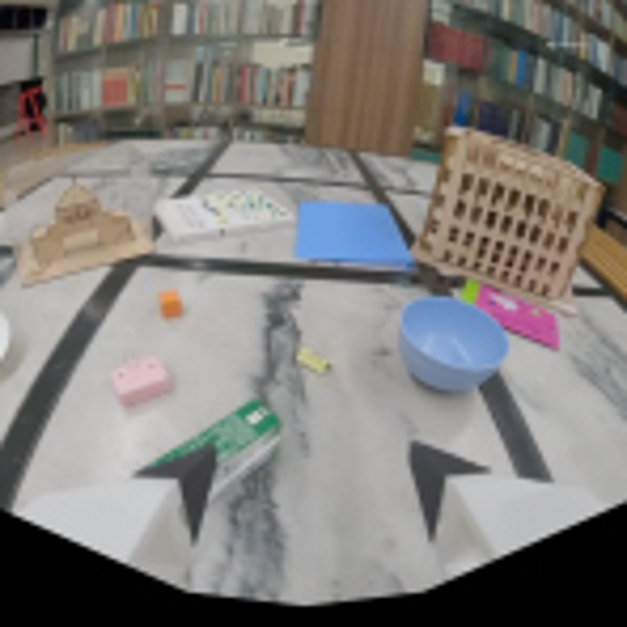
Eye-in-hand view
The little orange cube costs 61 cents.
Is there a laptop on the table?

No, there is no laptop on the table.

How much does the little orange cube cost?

The little orange cube costs 61 cents.

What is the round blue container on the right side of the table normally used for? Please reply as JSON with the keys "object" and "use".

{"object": "bowl", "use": "holding or serving food"}

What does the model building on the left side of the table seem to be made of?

It seems to be made of wood.

Which lies at the greater depth: the orange cube @ 171,302 or the blue sheet @ 353,230?

the blue sheet

